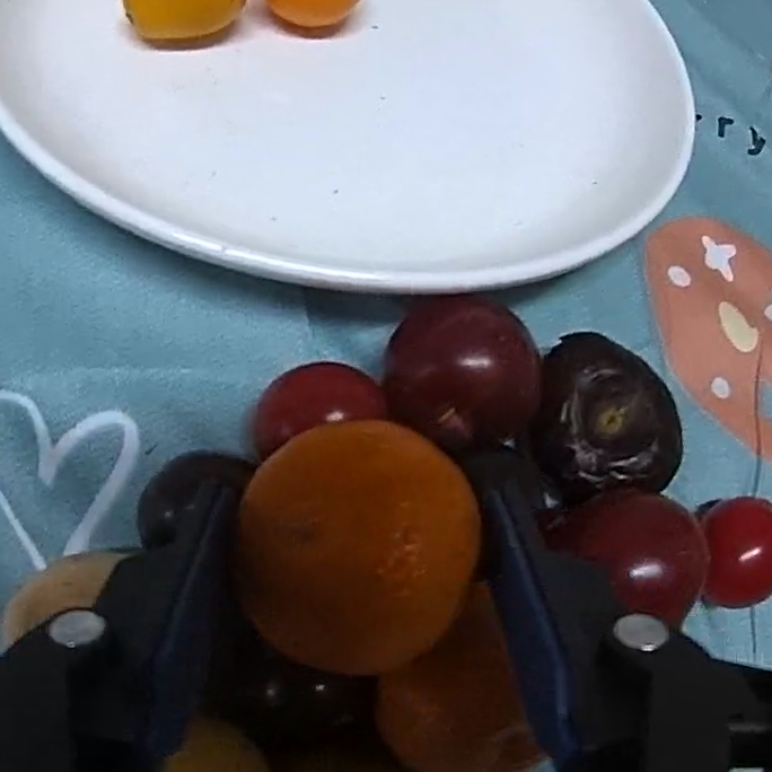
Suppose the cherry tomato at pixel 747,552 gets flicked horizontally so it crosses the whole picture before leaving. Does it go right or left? left
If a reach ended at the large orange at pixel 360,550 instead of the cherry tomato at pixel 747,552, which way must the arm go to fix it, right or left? right
